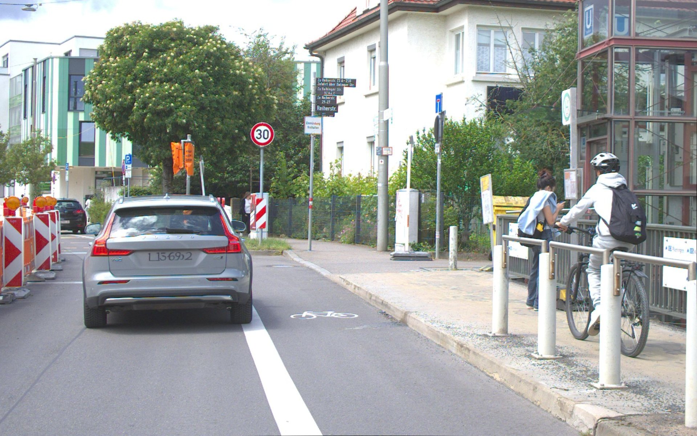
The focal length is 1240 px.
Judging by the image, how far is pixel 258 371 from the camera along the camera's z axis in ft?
33.9

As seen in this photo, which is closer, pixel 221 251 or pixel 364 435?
pixel 364 435

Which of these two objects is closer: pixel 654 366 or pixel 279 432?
pixel 279 432

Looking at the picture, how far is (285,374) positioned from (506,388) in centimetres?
188

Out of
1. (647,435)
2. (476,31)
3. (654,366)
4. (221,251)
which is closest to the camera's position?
(647,435)

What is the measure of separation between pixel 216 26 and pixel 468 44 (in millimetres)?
8729

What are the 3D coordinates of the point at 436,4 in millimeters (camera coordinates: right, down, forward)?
(2820, -6509, 38970)

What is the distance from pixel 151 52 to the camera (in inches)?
1621

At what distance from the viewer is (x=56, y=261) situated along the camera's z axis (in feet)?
74.0

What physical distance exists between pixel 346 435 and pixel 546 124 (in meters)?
22.8

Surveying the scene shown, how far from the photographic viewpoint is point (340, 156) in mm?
47833

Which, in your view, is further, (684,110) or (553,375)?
(684,110)

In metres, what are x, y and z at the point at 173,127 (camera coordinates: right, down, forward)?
(-5.64, -2.78, 40.57)

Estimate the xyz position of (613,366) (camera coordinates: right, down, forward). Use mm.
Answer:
(1798, 1018, 8366)

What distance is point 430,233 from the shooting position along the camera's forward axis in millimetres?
28453

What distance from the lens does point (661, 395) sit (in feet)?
27.3

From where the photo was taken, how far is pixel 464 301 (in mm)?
15053

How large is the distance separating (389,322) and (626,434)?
7.08 meters

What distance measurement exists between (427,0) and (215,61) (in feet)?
23.8

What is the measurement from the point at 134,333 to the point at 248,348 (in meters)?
1.91

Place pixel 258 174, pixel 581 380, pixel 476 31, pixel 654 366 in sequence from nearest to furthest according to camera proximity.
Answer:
pixel 581 380 → pixel 654 366 → pixel 476 31 → pixel 258 174

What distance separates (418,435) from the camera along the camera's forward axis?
7.66 m

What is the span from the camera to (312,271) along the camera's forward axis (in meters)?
22.6
